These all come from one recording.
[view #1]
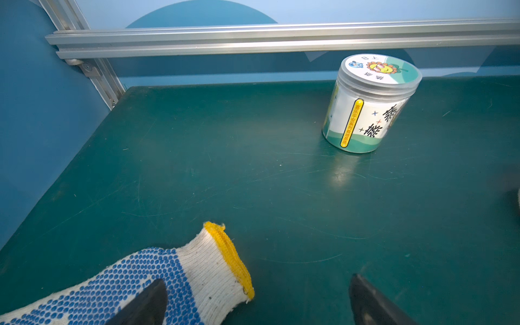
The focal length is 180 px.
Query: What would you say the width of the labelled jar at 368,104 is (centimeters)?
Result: About 7.7 centimeters
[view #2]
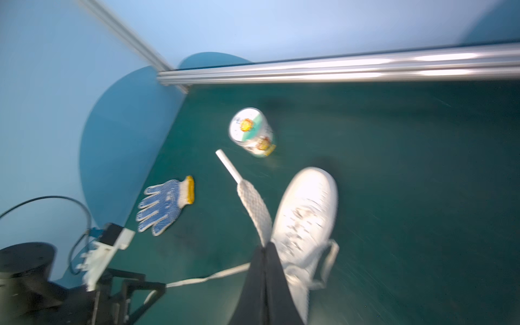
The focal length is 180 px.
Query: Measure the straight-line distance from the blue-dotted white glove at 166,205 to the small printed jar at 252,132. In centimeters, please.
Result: About 35.0 centimeters
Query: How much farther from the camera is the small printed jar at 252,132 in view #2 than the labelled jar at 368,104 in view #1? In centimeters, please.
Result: 18.6 centimeters
